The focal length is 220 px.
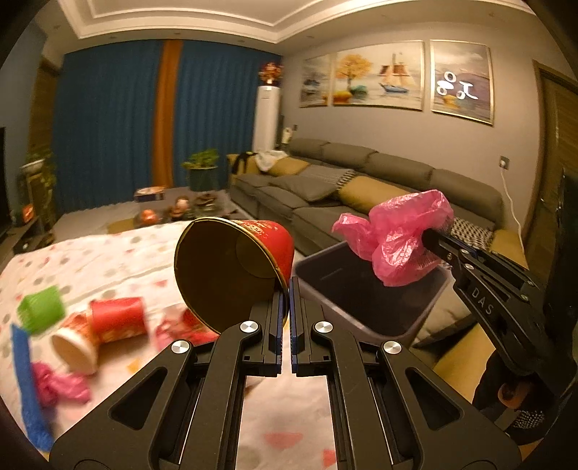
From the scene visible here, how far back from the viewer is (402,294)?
1.327ft

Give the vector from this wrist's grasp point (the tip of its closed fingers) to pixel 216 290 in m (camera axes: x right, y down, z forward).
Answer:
(-0.048, 0.006, 0.013)

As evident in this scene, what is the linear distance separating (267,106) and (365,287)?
121.55 inches

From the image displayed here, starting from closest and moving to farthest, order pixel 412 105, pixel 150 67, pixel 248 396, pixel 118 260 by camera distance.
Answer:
pixel 248 396 → pixel 118 260 → pixel 412 105 → pixel 150 67

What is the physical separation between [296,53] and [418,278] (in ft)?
12.04

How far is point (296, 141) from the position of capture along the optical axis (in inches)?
108.17

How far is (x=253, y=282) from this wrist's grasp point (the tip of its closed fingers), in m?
0.04

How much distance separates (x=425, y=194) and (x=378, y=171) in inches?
72.18

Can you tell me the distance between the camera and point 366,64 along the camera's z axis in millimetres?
1749

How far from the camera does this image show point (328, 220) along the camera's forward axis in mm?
1435

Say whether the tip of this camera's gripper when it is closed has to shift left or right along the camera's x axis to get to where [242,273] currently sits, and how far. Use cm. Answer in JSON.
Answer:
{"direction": "left", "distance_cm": 3.4}

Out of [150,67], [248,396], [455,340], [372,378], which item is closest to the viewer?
[372,378]

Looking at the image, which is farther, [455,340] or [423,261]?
[455,340]

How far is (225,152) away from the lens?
10.155 feet

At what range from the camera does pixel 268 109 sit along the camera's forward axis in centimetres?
285.6

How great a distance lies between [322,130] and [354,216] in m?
2.68

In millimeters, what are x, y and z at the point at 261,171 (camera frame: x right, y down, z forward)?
(-307, -730, 2622)

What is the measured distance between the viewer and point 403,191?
149.1 cm

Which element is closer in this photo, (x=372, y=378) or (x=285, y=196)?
(x=372, y=378)

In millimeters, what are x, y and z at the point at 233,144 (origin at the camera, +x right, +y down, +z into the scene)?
(-807, -1319, 3119)

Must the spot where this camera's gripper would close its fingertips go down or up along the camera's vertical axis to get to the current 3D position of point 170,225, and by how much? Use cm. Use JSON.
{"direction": "up", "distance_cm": 5.0}

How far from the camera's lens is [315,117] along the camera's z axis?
2.58 meters

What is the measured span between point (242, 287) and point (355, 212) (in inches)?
64.91

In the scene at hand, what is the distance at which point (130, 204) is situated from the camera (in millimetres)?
2387

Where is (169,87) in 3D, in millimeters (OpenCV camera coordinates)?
(-1587, -1949, 2206)

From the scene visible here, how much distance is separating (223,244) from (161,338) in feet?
0.57

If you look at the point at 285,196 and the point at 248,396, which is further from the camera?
the point at 285,196
